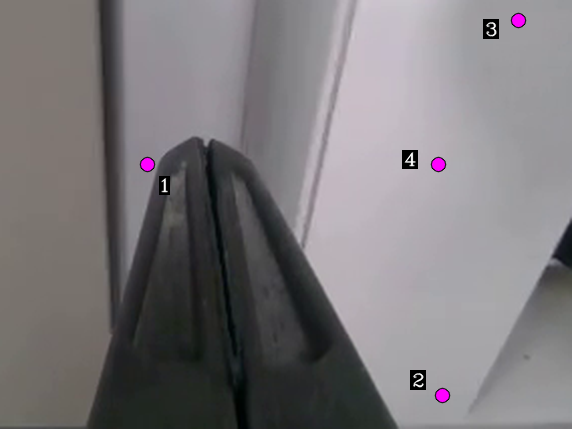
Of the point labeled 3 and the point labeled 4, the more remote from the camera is the point labeled 4.
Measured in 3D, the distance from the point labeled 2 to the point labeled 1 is 43 centimeters.
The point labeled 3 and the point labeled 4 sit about 12 centimeters from each other.
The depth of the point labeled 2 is 78 centimeters.
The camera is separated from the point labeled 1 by 82 centimeters.
